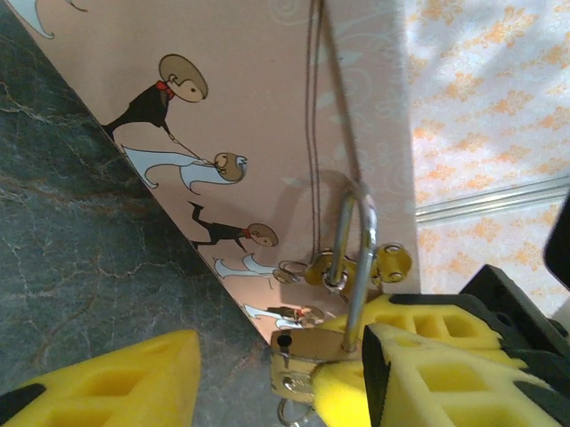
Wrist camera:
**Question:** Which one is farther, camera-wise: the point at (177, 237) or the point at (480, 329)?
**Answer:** point at (177, 237)

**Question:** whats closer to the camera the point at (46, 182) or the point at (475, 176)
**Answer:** point at (46, 182)

